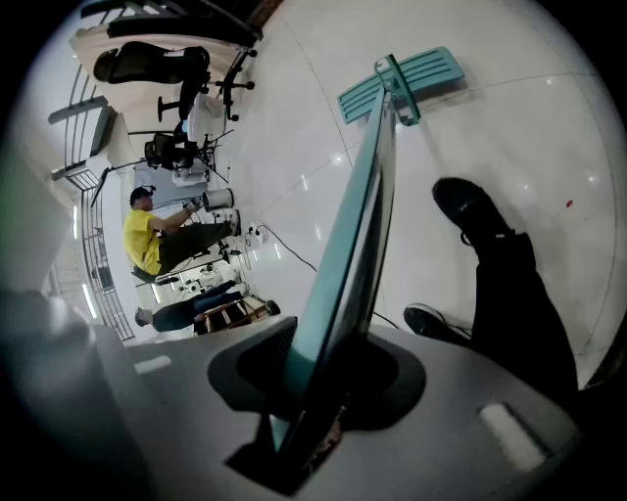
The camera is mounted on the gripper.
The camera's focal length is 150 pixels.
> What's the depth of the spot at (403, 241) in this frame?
Depth: 0.39 m.
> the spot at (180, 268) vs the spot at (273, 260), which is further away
The spot at (180, 268) is further away.
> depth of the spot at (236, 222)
Estimated at 1.36 m.
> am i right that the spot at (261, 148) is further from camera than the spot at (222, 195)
No
